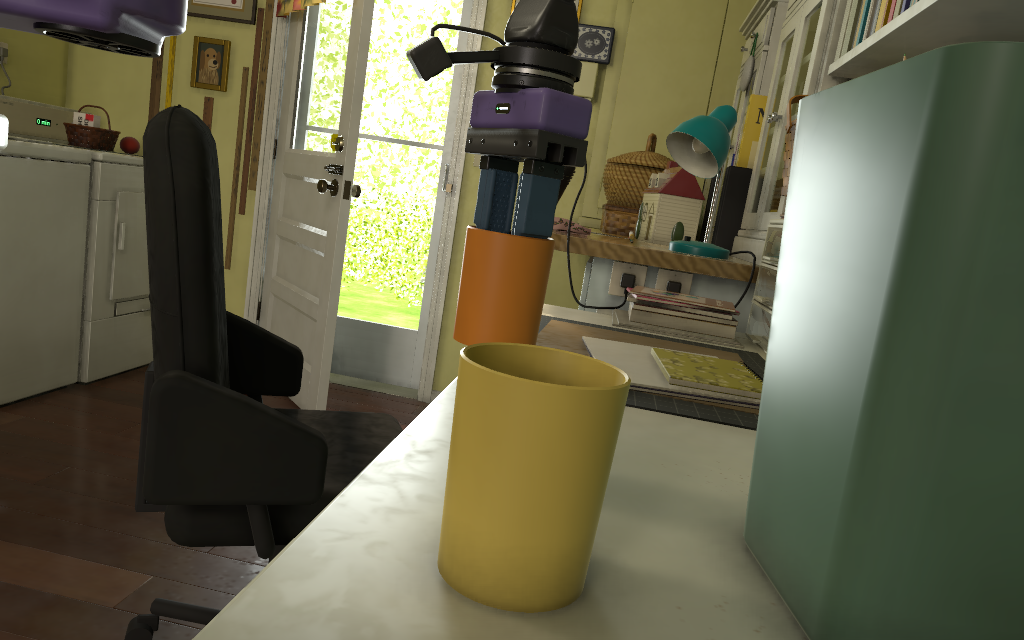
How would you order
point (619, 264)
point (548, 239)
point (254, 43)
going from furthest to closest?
point (254, 43)
point (619, 264)
point (548, 239)

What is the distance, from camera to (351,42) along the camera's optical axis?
267.7 centimetres

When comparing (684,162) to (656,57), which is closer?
(684,162)

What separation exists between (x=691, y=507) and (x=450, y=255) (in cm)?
274.9

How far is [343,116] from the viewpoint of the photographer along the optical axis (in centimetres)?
271.6

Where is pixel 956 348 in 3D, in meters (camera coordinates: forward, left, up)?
(0.338, -0.208, -0.013)

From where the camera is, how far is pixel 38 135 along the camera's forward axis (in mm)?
3075

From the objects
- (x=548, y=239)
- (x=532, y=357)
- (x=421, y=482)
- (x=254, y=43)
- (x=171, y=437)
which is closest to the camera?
(x=532, y=357)

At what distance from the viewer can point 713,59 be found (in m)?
2.98

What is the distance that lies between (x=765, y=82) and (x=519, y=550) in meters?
2.35

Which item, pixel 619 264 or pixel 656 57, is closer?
pixel 619 264

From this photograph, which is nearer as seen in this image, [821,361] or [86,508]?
[821,361]

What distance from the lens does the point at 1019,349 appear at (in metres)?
0.34

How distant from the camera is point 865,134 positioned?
15.67 inches

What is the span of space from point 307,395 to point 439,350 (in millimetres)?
673

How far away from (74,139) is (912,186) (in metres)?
3.29

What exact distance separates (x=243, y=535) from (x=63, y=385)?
7.052 feet

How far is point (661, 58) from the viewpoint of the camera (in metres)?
3.01

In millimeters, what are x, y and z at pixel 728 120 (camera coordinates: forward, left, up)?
(1752, -524, 483)

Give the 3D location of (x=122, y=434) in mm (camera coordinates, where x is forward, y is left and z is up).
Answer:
(2466, 1327, -390)

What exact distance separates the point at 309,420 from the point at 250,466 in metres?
0.44

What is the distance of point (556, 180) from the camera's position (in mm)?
551

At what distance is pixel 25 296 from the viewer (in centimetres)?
251.5
